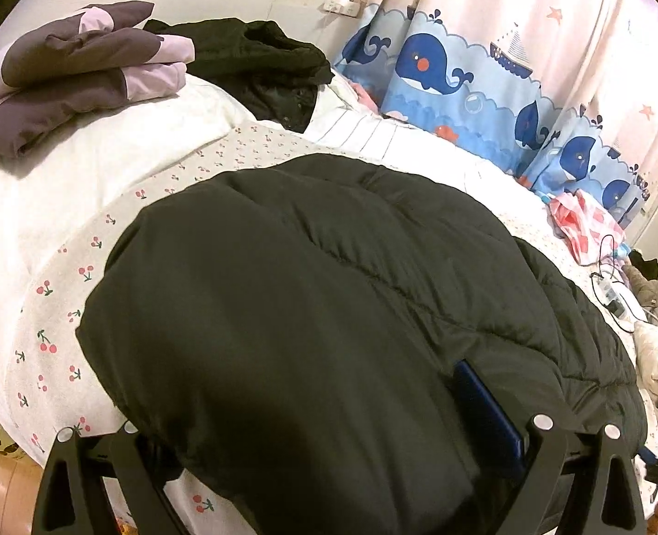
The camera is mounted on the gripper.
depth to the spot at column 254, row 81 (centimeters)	55.7
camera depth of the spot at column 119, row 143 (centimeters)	23.2
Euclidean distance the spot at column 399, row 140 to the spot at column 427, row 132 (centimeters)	28.5
